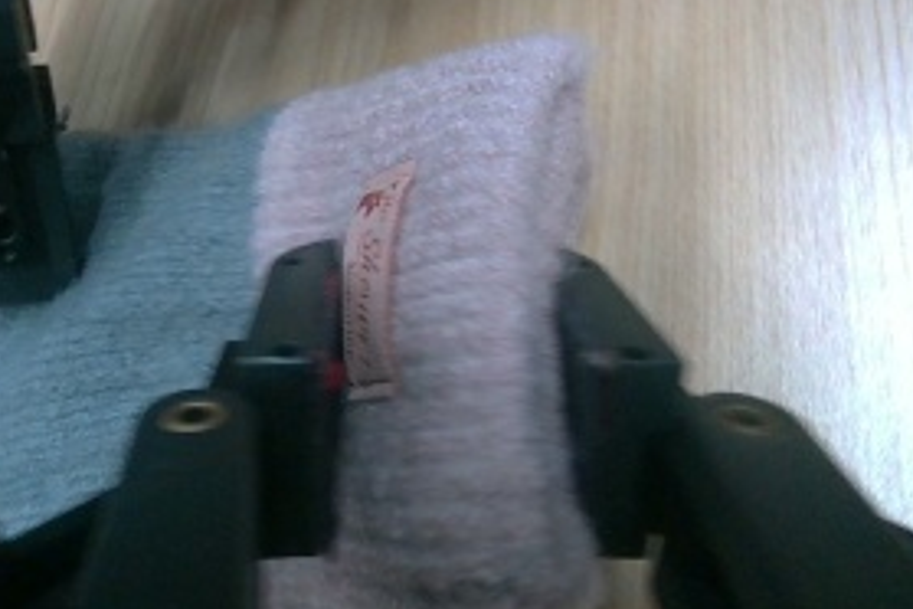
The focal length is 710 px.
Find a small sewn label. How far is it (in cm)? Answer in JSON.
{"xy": [374, 273], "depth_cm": 9.5}
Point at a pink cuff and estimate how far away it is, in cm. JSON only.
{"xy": [469, 217], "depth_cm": 9.3}
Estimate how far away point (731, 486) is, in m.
0.06
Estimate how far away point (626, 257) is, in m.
0.12
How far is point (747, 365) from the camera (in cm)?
10.6
